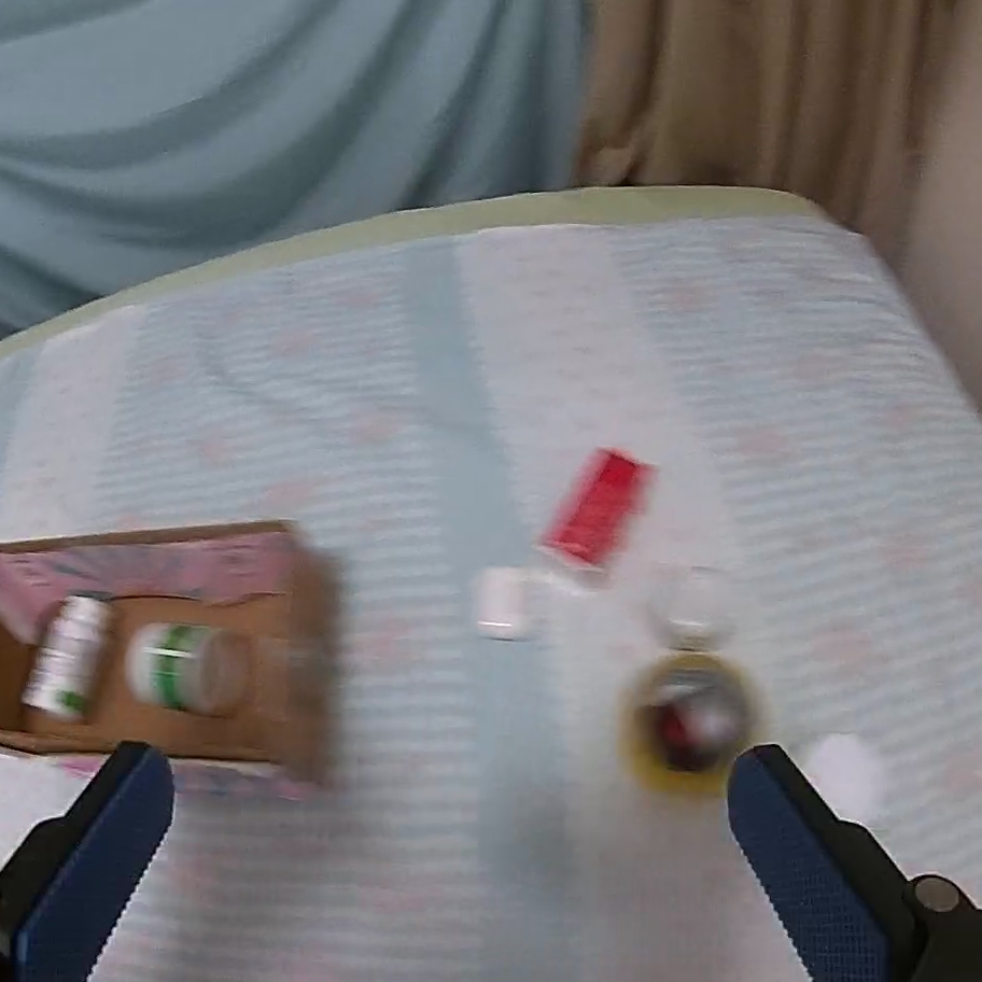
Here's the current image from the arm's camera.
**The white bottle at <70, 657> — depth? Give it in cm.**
49 cm

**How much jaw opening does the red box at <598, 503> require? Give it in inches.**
2 in

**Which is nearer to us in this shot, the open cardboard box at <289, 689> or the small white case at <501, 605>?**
the open cardboard box

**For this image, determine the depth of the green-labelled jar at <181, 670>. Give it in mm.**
448 mm

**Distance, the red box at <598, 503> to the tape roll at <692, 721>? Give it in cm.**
18 cm

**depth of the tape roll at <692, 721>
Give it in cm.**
39 cm

